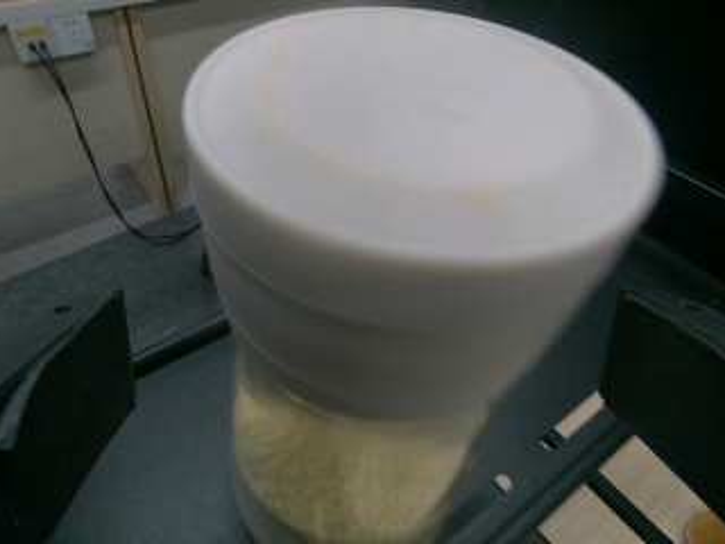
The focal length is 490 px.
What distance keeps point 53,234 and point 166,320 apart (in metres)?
0.53

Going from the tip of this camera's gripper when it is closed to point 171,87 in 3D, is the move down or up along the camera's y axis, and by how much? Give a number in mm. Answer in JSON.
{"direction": "up", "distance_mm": 569}

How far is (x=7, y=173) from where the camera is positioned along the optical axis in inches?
52.93

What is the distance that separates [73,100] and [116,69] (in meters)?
0.15

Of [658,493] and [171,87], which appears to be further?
[171,87]

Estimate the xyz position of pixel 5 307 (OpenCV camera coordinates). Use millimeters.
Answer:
(-978, 97, 1256)

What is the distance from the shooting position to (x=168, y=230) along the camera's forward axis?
5.065ft

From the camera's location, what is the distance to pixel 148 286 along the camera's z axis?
54.07 inches

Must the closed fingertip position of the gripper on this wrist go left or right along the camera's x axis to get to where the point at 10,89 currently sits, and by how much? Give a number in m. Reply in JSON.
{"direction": "left", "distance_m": 0.936}

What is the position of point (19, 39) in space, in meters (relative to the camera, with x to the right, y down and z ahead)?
(-0.860, -0.583, 1.149)

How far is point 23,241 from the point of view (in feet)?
4.69

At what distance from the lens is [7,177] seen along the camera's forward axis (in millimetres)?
1350

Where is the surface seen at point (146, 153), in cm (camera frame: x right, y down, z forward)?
(-69.7, -38.3, 152.1)

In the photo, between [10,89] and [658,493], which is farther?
[10,89]

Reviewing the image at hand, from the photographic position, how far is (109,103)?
4.545ft

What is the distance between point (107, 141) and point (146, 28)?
14.26 inches

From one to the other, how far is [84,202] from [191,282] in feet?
1.76

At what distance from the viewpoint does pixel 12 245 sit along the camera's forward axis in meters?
1.41

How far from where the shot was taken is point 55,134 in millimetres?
1358

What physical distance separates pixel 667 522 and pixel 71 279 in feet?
4.73

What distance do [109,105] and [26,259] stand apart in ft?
1.73

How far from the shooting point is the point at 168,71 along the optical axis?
4.621 ft

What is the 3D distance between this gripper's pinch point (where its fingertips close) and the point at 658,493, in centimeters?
50.2
